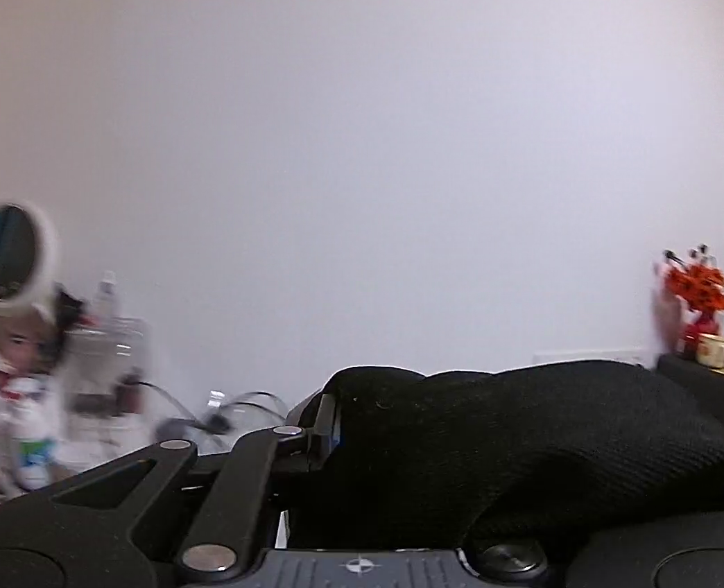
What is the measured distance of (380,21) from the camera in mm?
1042

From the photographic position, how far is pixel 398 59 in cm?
106.0

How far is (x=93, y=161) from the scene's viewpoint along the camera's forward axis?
89.7 cm

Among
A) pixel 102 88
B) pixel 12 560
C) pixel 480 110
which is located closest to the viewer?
pixel 12 560

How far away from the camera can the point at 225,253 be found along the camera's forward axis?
0.989 metres

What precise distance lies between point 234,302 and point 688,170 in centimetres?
137.2

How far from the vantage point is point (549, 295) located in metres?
1.211

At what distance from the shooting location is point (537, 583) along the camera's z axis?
56 mm

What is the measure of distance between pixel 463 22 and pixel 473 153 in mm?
334

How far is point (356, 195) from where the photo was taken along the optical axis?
105.6 centimetres

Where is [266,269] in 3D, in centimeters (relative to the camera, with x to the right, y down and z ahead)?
(-19.0, -4.9, 101.4)

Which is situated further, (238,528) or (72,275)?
(72,275)

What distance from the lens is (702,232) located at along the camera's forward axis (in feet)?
4.484

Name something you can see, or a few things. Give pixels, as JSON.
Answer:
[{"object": "round mirror", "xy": [8, 253]}, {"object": "black ribbed garment", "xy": [530, 437]}]

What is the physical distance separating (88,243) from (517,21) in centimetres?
113.5

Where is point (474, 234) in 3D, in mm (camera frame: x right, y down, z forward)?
(255, -135, 1138)

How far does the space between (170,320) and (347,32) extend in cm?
71.8

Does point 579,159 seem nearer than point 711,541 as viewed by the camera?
No
